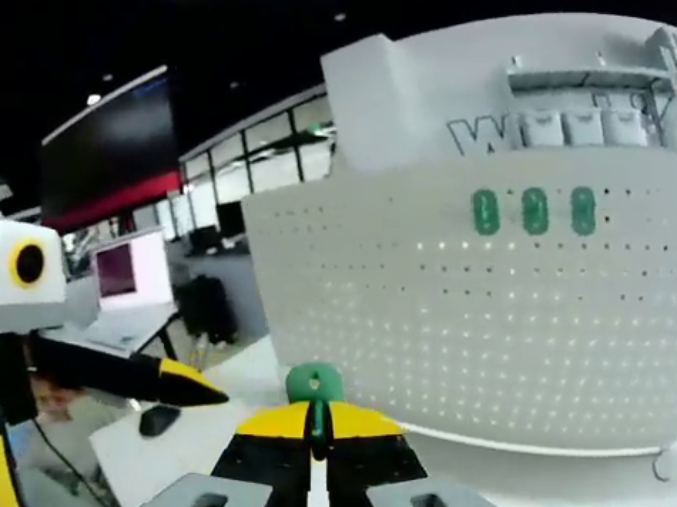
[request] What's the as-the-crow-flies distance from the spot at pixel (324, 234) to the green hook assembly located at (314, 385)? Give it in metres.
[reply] 0.288 metres
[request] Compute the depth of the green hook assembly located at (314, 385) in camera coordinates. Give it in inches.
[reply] 4.8 inches
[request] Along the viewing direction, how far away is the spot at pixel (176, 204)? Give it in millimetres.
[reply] 5318 millimetres
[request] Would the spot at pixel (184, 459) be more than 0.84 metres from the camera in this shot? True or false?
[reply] false
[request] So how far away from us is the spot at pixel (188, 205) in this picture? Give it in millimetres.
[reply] 5378 millimetres
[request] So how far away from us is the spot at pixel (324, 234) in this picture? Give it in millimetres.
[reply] 399 millimetres
